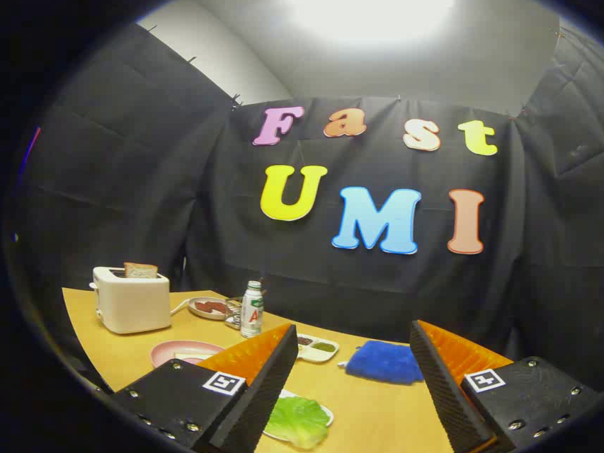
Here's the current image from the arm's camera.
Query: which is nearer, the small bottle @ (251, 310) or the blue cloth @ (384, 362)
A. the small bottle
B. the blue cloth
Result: B
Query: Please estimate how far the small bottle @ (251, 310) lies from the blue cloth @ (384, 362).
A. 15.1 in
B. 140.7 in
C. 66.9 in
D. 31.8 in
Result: A
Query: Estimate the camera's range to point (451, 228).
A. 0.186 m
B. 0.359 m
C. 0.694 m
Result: C
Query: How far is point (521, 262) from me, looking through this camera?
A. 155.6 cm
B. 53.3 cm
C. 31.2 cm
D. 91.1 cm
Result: B
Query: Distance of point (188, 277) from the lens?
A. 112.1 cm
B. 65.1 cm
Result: A
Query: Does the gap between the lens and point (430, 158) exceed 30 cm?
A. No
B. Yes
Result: B
